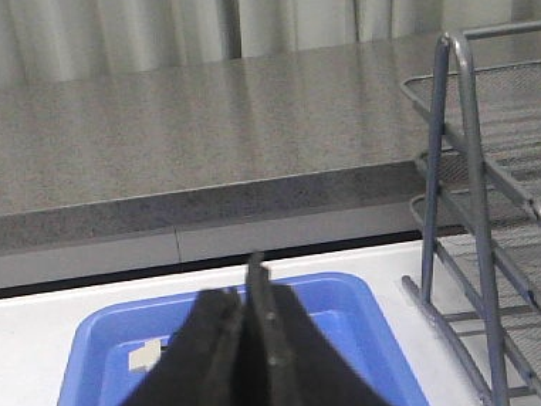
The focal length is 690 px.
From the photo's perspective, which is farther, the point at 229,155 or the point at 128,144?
the point at 128,144

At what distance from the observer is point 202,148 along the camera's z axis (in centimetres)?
82.8

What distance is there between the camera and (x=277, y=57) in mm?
1218

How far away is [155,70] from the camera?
4.045ft

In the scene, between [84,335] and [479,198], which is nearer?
[479,198]

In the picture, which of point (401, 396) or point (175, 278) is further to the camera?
point (175, 278)

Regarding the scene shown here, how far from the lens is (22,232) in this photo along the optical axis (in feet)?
2.339

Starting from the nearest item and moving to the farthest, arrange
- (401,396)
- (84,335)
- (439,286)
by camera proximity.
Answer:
(401,396) → (84,335) → (439,286)

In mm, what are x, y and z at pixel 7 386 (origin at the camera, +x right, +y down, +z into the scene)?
(-226, 158, 600)

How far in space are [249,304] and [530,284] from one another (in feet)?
1.131

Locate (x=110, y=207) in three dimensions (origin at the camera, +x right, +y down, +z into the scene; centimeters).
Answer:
(-16.5, 0.5, 71.2)

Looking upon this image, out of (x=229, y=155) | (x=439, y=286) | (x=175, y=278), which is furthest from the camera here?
(x=229, y=155)

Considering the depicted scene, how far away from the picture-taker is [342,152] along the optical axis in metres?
0.762

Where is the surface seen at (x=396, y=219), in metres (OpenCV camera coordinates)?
(0.136, 0.017, 0.758)

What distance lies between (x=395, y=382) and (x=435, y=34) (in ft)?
2.850

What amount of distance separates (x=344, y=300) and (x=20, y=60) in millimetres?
869

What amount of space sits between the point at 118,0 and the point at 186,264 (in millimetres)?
626

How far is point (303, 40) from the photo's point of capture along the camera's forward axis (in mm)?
1235

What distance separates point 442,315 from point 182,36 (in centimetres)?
81.5

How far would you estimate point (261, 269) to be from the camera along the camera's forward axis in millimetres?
133

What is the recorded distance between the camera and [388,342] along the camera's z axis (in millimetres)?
550

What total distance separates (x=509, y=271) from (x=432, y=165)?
131 millimetres

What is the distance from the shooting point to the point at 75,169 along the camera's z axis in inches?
31.80
